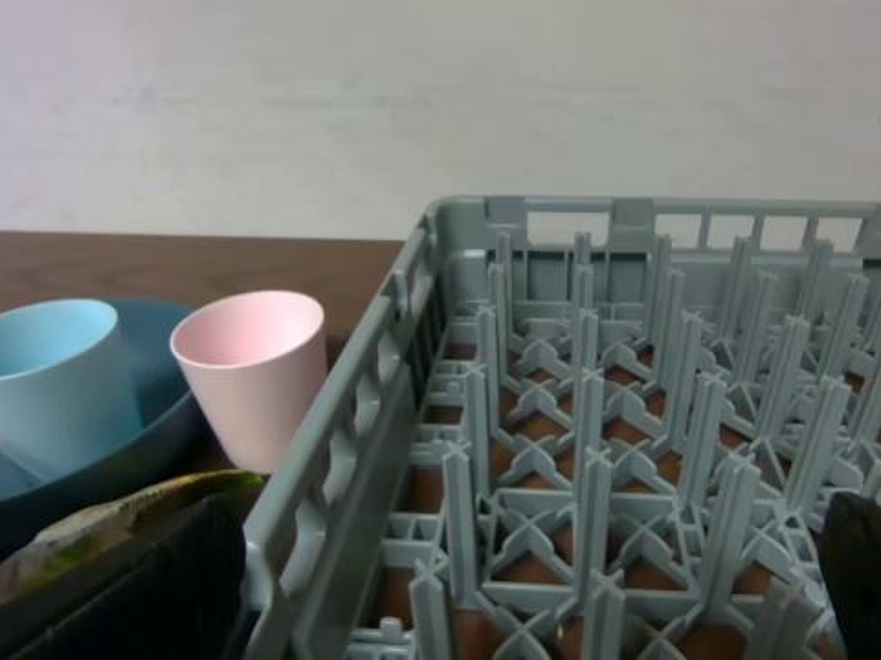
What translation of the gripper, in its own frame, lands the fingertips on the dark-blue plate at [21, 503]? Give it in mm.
left 220 / down 107 / forward 130

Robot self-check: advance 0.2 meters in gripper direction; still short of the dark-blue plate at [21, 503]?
no

